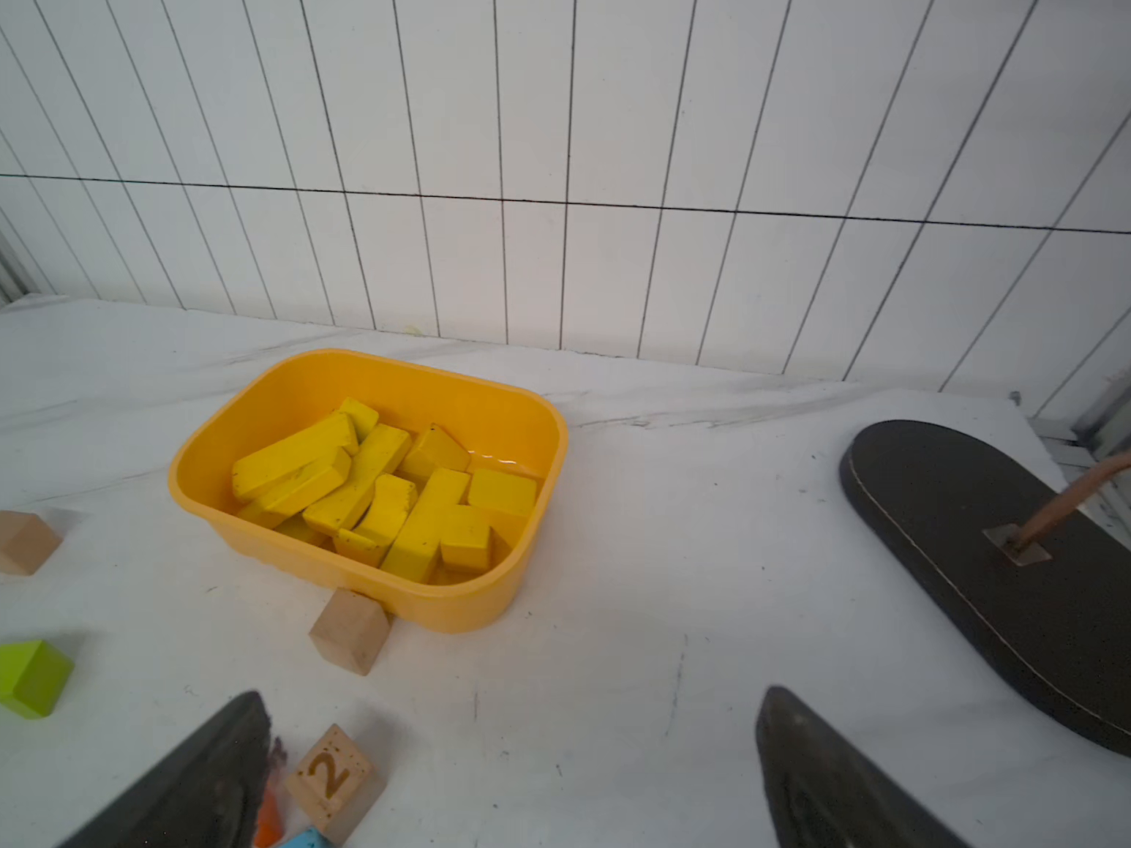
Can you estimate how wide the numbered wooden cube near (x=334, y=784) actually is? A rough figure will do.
A gripper closing on the numbered wooden cube near (x=334, y=784) needs an opening of about 38 millimeters.
